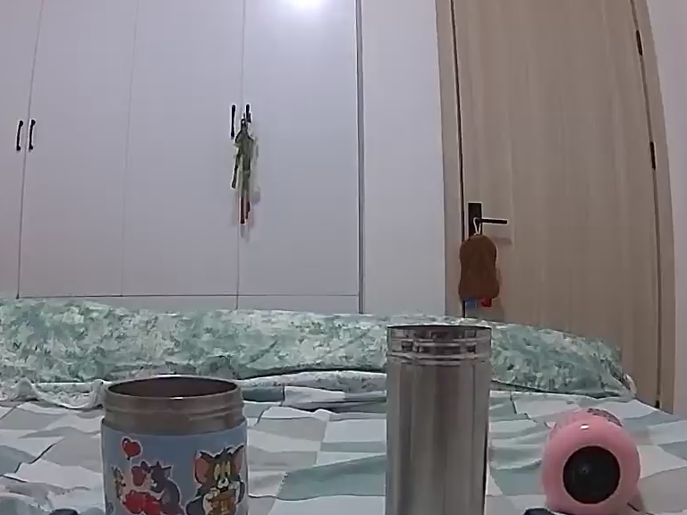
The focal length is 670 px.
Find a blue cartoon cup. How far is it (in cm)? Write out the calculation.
Pixel: (179, 483)
Edge pixels: (103, 486), (247, 482)
Size in pixels = √((247 − 103)² + (486 − 482)²) = 144 px
True size ≈ 8.0 cm
Depth = focal length × true size ÷ size in pixels = 670 × 8.0 ÷ 144 = 37.2 cm
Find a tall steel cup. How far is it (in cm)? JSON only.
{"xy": [436, 449], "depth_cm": 38.5}
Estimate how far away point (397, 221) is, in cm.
239.0
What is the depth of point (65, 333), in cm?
133.8
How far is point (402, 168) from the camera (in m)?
2.386
